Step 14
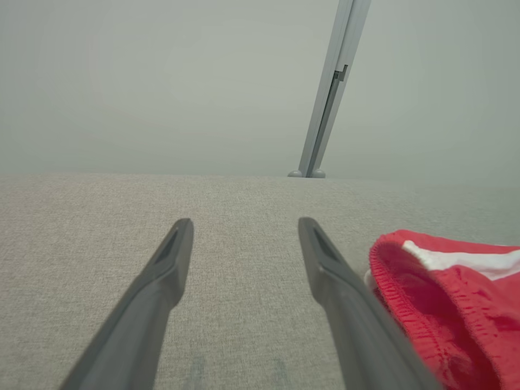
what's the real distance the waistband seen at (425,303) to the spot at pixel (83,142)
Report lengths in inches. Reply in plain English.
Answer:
It comes to 26.0 inches.
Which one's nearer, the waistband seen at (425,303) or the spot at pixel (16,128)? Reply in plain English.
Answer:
The waistband seen at (425,303).
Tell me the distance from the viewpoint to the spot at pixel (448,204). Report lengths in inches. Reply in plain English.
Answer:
15.4 inches from the camera.
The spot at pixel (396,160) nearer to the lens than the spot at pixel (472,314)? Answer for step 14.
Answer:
No.
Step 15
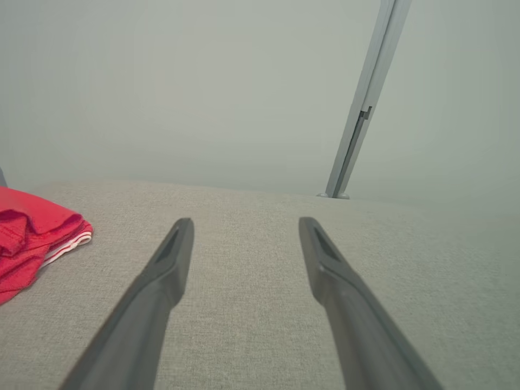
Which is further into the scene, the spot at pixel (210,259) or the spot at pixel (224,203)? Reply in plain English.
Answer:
The farther one is the spot at pixel (224,203).
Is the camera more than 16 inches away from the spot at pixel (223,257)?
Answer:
No.
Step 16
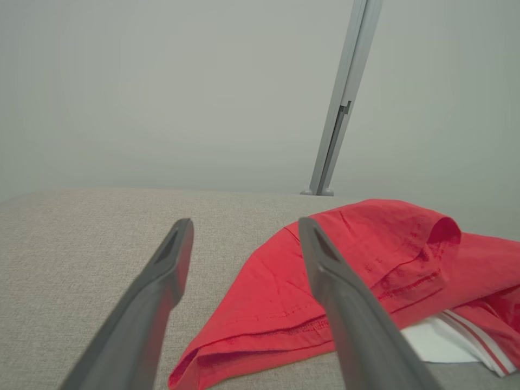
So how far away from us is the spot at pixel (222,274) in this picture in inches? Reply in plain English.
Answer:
About 11.2 inches from the camera.
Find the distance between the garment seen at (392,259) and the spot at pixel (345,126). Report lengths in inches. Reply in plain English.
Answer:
About 22.3 inches, straight-line.
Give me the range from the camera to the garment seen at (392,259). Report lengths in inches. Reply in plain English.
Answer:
It's 10.1 inches away.
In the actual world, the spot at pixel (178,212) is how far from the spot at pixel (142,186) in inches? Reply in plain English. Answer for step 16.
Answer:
About 16.2 inches, straight-line.
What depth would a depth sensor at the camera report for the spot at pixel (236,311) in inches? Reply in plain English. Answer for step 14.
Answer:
Roughly 7.3 inches.
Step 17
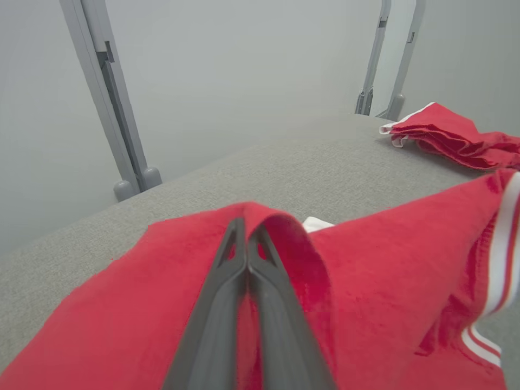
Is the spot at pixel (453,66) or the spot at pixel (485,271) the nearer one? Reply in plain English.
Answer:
Pretty sure it's the spot at pixel (485,271).
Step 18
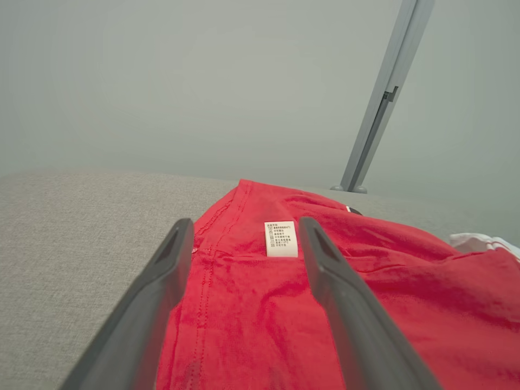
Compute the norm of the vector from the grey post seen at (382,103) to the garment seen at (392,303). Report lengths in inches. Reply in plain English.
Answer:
22.2 inches or so.
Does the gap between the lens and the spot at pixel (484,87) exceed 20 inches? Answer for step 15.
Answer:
Yes.
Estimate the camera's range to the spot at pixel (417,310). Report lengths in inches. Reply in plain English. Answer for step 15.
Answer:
I'd estimate 10.8 inches.
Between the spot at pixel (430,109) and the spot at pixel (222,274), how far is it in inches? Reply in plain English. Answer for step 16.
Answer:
Just about 30.3 inches.
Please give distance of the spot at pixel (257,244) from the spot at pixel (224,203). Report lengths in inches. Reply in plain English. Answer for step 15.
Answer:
roughly 4.6 inches
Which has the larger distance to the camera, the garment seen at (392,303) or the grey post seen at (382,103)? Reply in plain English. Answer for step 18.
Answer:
The grey post.
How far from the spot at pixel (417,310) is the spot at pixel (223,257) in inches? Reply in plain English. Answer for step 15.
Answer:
8.4 inches or so.
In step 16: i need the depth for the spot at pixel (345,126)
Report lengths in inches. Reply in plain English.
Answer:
It's 29.6 inches away.
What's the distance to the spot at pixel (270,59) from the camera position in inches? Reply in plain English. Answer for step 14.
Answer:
Close to 22.3 inches.
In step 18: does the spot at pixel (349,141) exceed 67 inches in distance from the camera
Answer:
No.
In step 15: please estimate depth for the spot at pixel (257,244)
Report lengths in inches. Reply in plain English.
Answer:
It's about 13.0 inches away.
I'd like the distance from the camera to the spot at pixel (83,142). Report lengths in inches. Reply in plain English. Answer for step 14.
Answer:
The camera is 22.4 inches from the spot at pixel (83,142).
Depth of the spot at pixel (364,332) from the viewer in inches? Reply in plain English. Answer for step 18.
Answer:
Close to 2.4 inches.
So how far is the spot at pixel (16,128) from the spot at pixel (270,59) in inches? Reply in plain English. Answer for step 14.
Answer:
It comes to 21.5 inches.
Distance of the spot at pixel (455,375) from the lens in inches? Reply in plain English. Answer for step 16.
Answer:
8.6 inches or so.
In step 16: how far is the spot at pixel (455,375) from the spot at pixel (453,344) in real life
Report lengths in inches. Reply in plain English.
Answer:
It comes to 1.2 inches.
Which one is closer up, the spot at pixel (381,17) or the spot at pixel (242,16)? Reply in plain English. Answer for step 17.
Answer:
The spot at pixel (242,16) is the nearer one.
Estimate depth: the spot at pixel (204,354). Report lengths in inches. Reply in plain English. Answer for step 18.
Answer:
About 6.2 inches from the camera.
